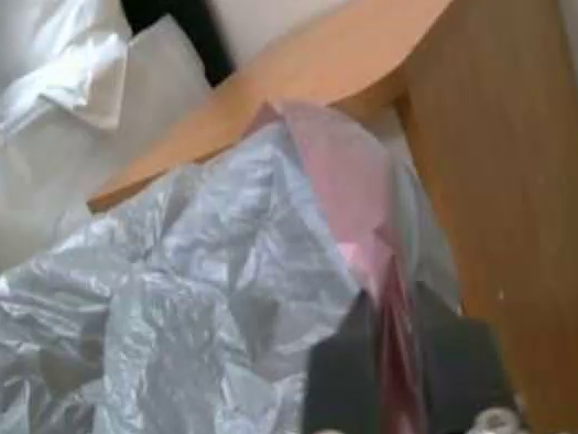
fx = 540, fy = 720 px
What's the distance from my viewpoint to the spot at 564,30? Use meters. 0.552 m.
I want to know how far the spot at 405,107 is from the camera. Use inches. 13.1 in.
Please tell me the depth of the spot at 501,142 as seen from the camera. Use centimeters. 42.5 cm.
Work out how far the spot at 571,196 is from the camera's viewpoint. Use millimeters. 531 mm.
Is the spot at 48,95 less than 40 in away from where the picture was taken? Yes.
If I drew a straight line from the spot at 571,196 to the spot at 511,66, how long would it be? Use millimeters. 155 mm.
